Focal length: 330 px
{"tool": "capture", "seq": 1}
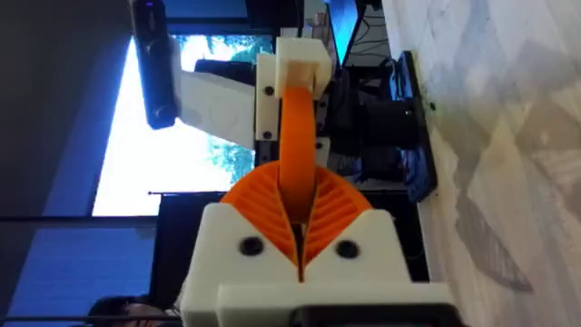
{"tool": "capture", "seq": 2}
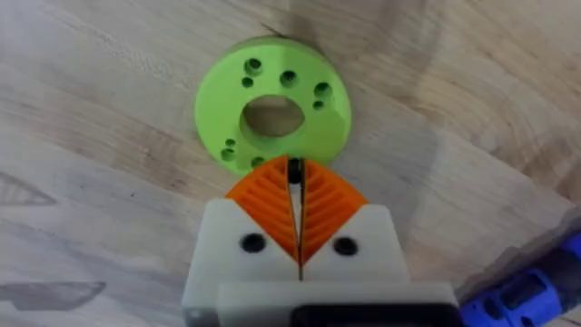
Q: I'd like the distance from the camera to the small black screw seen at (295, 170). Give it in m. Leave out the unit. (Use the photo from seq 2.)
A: 0.19
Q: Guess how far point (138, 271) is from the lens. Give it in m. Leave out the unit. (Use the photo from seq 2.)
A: 0.30
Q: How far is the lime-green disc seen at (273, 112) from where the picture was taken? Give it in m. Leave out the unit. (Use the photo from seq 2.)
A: 0.20
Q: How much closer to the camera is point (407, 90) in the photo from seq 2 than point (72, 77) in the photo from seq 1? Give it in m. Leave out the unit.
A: 2.60
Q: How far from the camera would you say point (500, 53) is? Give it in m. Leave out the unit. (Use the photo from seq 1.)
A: 0.26
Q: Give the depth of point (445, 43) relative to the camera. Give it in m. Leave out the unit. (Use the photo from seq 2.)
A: 0.18
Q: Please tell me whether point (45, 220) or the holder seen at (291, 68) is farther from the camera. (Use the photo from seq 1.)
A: point (45, 220)
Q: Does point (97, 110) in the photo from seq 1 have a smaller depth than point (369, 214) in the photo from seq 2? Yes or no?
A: no
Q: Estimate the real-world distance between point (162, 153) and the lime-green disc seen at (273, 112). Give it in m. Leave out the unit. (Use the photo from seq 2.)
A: 0.08
